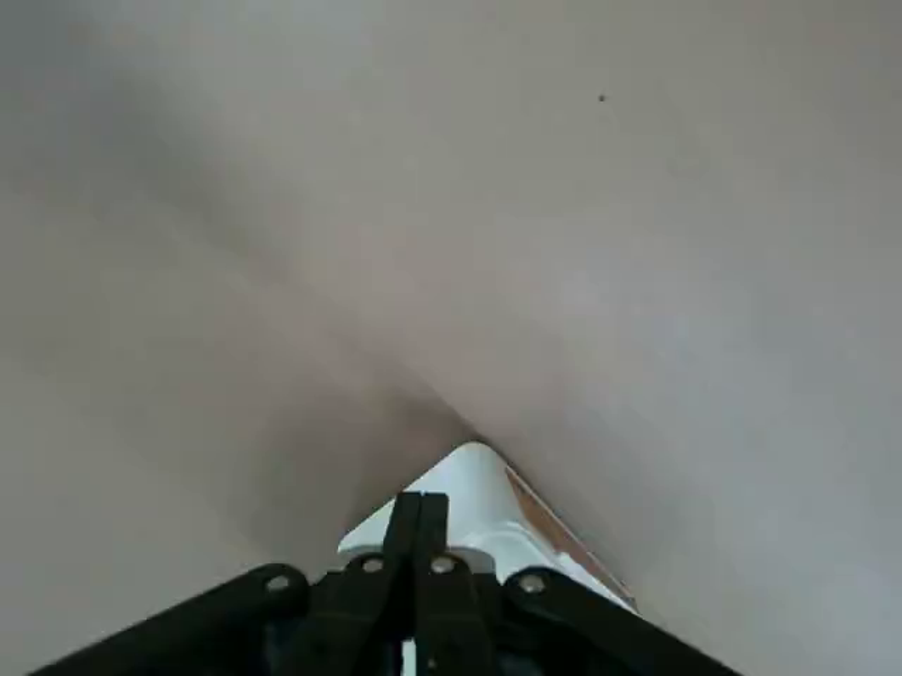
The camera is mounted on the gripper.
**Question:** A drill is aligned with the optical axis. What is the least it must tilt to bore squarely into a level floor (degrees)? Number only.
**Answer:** 18

